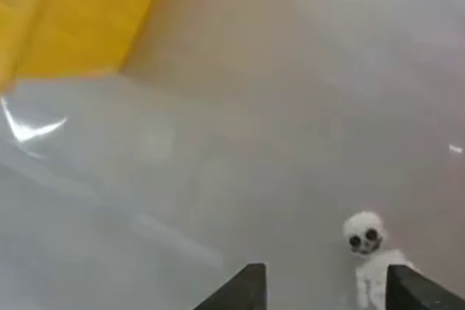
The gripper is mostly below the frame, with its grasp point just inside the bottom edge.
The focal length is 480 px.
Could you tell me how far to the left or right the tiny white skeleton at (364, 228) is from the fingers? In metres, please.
right by 0.010 metres

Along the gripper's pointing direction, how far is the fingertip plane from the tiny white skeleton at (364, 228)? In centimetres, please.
3.4 centimetres

